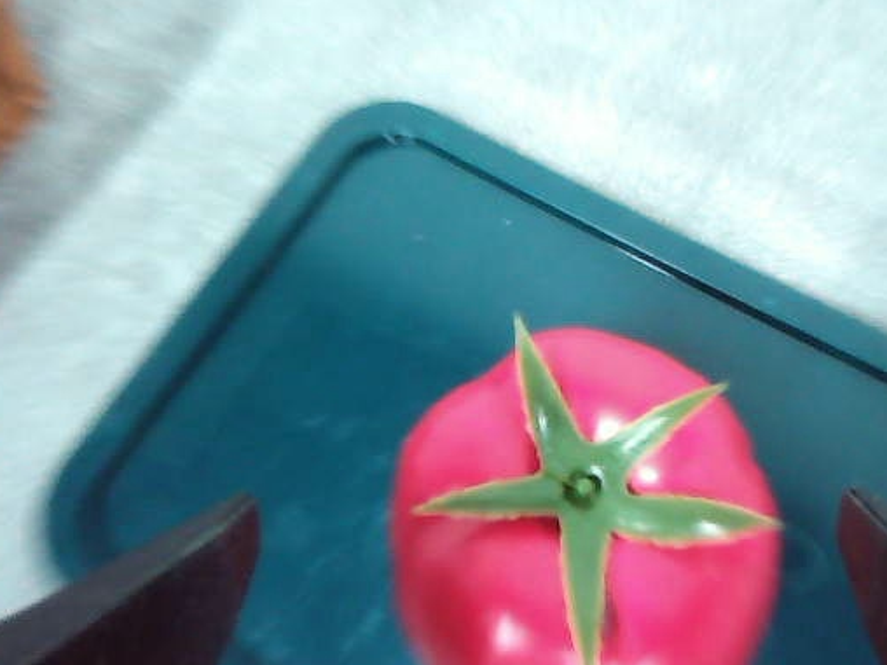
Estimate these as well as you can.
> What distance separates the tomato @ (585, 555) from the camera?
12.8 centimetres
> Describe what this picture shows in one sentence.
A shiny pinkish-red tomato with a green star-shaped stem sits on a dark teal tray over a fluffy white surface, with dark gripper fingers at the edges.
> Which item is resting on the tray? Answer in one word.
Tomato
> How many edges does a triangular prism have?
Nine edges
> what's the in-plane offset to the tomato @ (585, 555) from the tool tip's line
0.5 centimetres right, 0.9 centimetres down
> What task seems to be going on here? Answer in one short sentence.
A gripper seems to be picking up or placing a tomato.
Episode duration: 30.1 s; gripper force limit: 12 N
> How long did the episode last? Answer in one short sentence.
The episode lasted 30.1 s.
